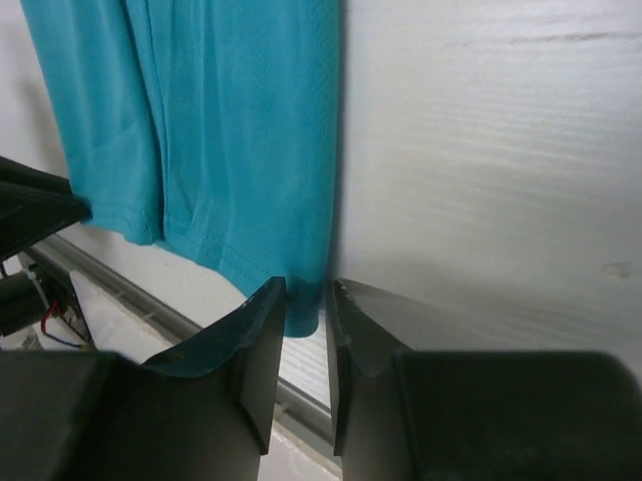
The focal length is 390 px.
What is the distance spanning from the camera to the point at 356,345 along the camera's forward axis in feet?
0.278

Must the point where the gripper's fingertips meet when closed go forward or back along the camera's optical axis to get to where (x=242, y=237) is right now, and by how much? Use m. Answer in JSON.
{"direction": "forward", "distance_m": 0.026}

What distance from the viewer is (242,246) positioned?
177 millimetres

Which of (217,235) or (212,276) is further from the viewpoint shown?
(212,276)

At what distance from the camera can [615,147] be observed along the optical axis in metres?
0.084

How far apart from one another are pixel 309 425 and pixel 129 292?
195 mm

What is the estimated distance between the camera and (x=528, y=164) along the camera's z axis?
96 mm

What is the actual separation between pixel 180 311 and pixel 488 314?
0.210 meters

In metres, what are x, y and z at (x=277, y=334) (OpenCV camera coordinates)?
(-0.015, 0.030, 0.136)

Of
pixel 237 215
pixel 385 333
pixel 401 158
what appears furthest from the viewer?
pixel 237 215

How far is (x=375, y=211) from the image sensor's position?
0.430ft

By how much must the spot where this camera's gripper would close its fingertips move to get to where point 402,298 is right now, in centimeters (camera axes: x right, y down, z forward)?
(3.5, 0.1, -1.3)

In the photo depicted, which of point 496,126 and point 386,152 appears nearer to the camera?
point 496,126

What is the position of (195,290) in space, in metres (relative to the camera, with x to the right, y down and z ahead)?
(-0.077, 0.027, 0.239)

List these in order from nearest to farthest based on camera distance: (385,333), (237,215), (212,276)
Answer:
(385,333)
(237,215)
(212,276)

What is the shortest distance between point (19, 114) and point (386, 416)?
42.2 centimetres

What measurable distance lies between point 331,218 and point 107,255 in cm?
25.6

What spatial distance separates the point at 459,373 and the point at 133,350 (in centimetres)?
36.2

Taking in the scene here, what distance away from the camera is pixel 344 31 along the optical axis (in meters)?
0.115

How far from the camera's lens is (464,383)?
0.034 meters

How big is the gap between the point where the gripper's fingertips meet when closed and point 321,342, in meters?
0.038

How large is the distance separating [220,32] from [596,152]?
0.405 feet

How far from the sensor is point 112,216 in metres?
0.252

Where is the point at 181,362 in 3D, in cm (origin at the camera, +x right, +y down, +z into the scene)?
(-2.6, 2.1, 7.2)

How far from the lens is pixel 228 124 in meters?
0.154

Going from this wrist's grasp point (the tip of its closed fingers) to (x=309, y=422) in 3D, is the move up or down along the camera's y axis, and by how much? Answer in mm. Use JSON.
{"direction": "down", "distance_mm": 78}

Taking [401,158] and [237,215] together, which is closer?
[401,158]
